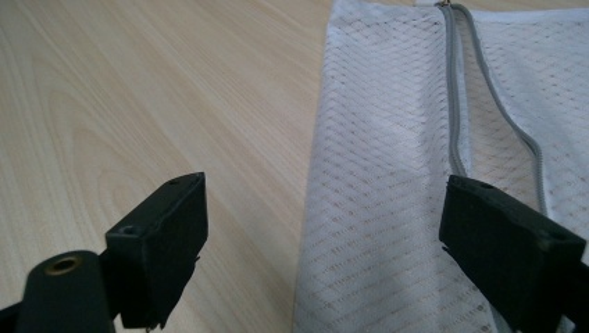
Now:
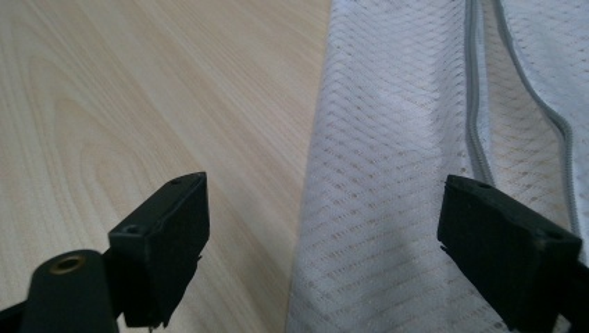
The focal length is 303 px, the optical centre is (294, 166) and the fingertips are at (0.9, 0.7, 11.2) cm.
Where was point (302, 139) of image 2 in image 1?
[301, 162]
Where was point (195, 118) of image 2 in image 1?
[203, 144]
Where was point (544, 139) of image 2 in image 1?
[520, 157]
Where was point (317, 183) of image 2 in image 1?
[317, 202]
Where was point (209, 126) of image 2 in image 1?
[216, 152]
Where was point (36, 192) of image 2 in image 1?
[58, 216]
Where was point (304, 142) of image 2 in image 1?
[304, 164]
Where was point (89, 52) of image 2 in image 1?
[104, 85]
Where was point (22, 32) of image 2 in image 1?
[42, 68]
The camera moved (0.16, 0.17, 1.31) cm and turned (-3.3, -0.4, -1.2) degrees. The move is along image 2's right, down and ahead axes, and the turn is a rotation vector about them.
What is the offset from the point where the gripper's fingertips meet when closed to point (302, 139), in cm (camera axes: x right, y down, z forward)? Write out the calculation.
Same point in image 1: (301, 162)
Lens distortion: small
Corrected for the turn = (301, 162) rotated by (3.3, 0.4, 1.2) degrees = (303, 145)
Disparity in y = 145 − 139 = 6 px, too small to triangulate
Depth ≈ 14.3 cm
Right of the camera = (x − centre x) × depth ÷ focal length = (302 − 294) × 14.3 ÷ 303 = 0.4 cm
Down from the camera = (y − centre y) × depth ÷ focal length = (139 − 166) × 14.3 ÷ 303 = -1.3 cm
From the fingertips = (right, down, depth) − fingertips = (0.4, -1.3, 14.3) − (0.9, 0.7, 11.2) = (-0.5, -2.0, 3.1) cm
Between the fingers? no
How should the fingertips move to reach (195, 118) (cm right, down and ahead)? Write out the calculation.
Same point in image 1: (203, 144)
Lens distortion: small, but the parallax is too slight for a reliable depth
Depth ≈ 15.1 cm
Right of the camera = (x − centre x) × depth ÷ focal length = (195 − 294) × 15.1 ÷ 303 = -4.9 cm
Down from the camera = (y − centre y) × depth ÷ focal length = (118 − 166) × 15.1 ÷ 303 = -2.4 cm
From the fingertips = (right, down, depth) − fingertips = (-4.9, -2.4, 15.1) − (0.9, 0.7, 11.2) = (-5.8, -3.1, 3.9) cm
Between the fingers? no
